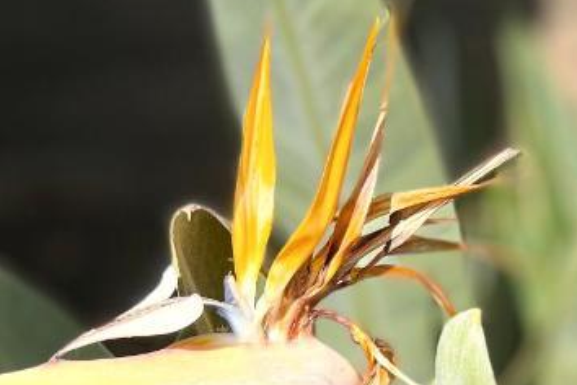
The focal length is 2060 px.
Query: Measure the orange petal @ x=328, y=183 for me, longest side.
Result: 8.9 centimeters, roughly.
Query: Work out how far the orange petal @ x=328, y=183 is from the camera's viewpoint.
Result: Around 61.7 centimeters.
